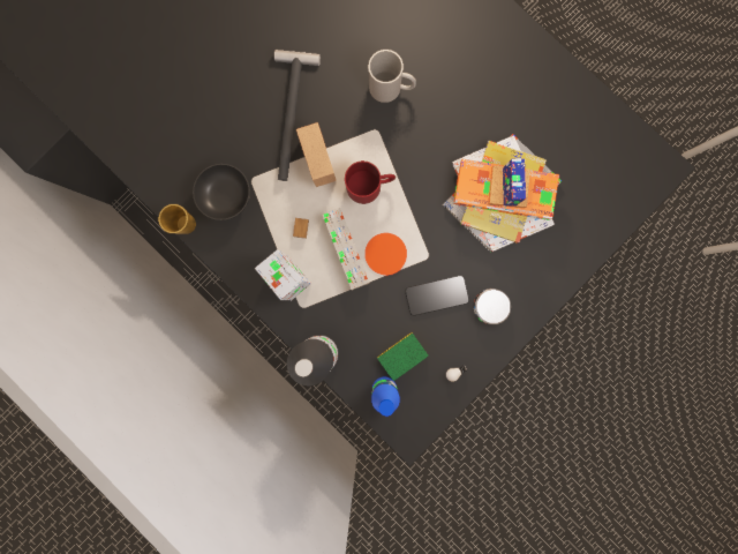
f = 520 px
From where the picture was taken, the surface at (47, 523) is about 1.98 metres away.
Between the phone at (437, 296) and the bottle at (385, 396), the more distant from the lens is the phone.
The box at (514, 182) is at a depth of 1.11 metres.
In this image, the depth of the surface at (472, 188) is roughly 1.21 metres.
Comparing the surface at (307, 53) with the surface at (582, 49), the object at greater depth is the surface at (582, 49).
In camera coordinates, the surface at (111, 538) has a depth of 1.98 metres.
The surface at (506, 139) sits 1.25 metres from the camera.
